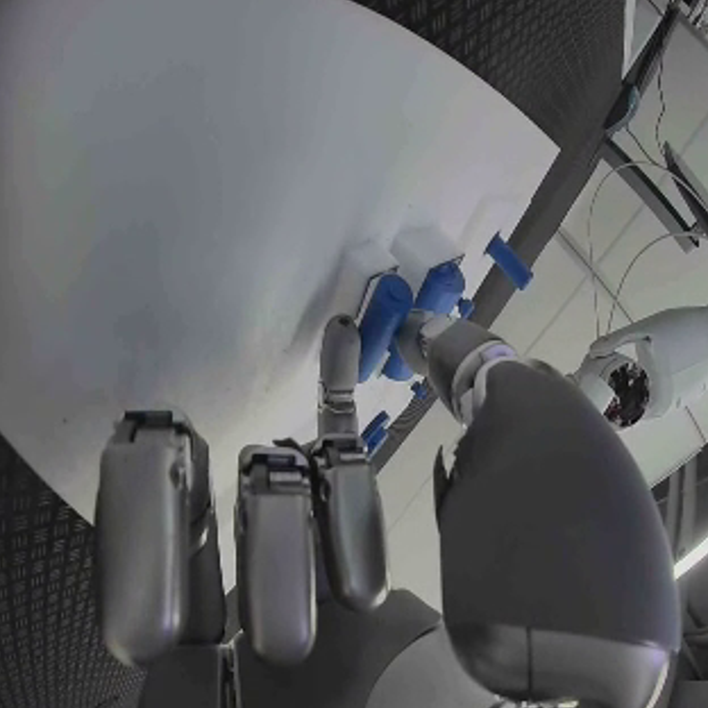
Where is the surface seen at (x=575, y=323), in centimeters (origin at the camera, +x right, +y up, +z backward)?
(97.5, 14.2, -114.8)

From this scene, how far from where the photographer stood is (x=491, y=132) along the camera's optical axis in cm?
13.5

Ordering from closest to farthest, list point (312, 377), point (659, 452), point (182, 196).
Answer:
point (182, 196), point (312, 377), point (659, 452)

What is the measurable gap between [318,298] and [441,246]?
6.8 centimetres

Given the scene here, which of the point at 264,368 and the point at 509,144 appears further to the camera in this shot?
the point at 509,144

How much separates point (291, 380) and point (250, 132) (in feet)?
0.298

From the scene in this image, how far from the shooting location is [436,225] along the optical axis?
153 mm

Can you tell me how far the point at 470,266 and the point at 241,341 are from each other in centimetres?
20.5

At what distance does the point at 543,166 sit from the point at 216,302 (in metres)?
0.294

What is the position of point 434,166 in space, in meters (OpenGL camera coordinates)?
(0.032, 0.064, -0.119)

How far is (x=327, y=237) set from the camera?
3.94 inches

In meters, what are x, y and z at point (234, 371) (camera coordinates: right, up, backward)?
(-0.041, -0.004, -0.102)

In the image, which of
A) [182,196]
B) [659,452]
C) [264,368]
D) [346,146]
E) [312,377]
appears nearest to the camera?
[182,196]

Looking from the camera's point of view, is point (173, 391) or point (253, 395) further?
point (253, 395)

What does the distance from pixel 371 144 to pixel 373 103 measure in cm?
1.1

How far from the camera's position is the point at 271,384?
0.125 meters

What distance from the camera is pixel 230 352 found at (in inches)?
3.74

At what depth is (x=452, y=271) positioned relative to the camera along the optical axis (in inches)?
5.71

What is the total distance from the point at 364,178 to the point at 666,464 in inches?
68.80

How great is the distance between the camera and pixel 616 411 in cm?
28.3

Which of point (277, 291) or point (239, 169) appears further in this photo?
point (277, 291)

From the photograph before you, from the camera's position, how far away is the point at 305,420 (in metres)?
0.178

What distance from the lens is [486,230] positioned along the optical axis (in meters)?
0.218
